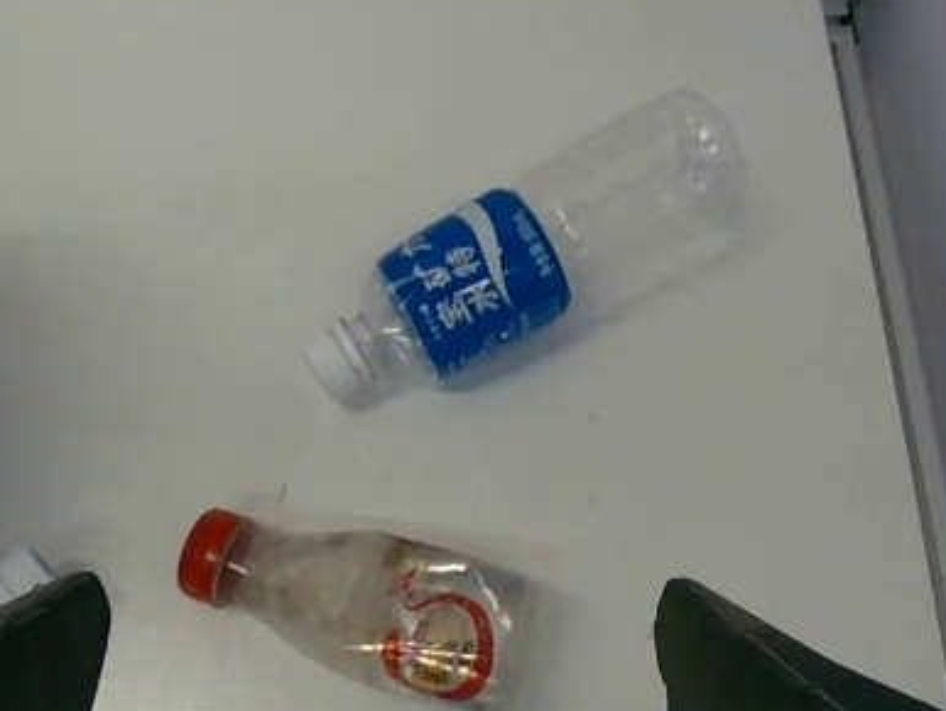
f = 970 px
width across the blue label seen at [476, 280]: 0.067 m
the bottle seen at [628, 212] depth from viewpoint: 0.481 m
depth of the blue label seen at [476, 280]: 0.405 m
